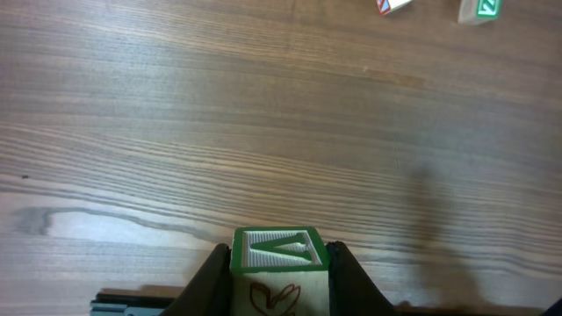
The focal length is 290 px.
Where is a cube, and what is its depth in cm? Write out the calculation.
Pixel: (279, 262)
Edge pixels: (231, 271), (327, 271)
Span in pixels = 327 − 231 = 96 px
Actual span ≈ 2.6 cm
Depth = focal length × actual span / span in pixels = 290 × 2.6 / 96 = 7.9 cm
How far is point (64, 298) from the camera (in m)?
0.409
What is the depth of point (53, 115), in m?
0.357
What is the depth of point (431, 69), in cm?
37.9
